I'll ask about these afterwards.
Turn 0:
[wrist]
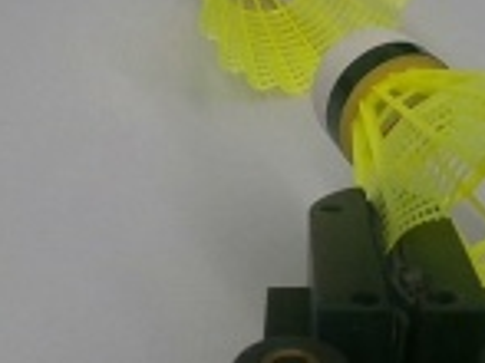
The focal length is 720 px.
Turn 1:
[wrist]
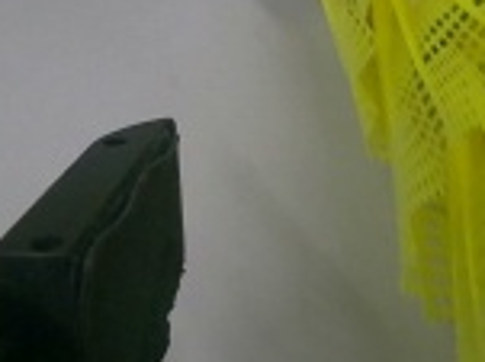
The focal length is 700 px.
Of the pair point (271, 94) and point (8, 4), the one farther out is point (8, 4).
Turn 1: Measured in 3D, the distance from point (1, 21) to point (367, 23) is 10.4 cm.
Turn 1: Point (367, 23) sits 8.8 cm from the camera.
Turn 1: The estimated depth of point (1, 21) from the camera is 16.3 cm.
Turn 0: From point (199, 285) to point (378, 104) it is 6.2 cm.
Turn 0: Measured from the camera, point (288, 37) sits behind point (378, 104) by 8.0 cm.
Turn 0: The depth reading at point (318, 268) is 8.7 cm.
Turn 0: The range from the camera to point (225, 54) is 20.4 cm.
